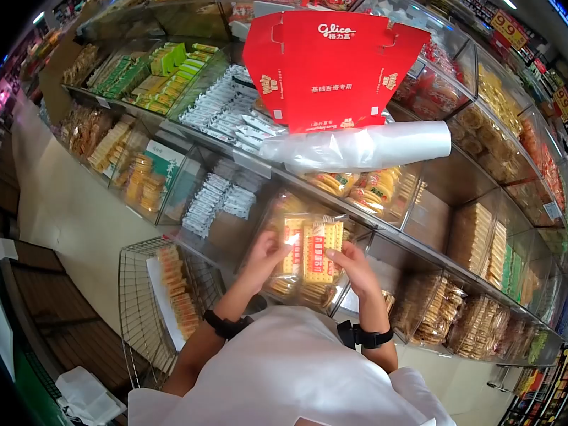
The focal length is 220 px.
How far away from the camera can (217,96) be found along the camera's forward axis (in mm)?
509

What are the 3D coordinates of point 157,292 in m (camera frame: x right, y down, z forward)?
(-0.576, 0.350, 0.819)

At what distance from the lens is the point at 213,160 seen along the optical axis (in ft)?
2.561

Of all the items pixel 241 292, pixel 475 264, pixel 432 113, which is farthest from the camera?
pixel 475 264

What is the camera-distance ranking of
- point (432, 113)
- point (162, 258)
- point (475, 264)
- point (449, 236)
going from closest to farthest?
point (432, 113), point (475, 264), point (449, 236), point (162, 258)

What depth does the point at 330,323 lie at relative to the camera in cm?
44.7

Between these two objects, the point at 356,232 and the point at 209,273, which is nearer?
the point at 356,232

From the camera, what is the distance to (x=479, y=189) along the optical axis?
1.662ft

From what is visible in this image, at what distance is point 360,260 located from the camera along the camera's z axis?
0.357 meters

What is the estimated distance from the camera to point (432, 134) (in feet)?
1.105

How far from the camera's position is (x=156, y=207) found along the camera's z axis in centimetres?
70.6

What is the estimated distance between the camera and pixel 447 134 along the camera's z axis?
1.080 feet

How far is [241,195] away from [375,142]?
52.5 centimetres

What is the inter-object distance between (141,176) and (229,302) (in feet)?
2.041

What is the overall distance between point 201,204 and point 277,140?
1.592ft

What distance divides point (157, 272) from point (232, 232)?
40.5cm

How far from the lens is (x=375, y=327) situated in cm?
33.5

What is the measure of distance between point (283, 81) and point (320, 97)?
7.5 cm

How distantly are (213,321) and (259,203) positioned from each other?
0.532 meters

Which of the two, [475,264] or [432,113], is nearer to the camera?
[432,113]

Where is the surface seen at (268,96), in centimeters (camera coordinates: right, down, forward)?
(-3.0, -21.2, 35.8)

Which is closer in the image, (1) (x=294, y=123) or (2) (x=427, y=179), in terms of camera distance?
(1) (x=294, y=123)

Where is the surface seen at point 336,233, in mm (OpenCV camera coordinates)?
(93, 37, 385)
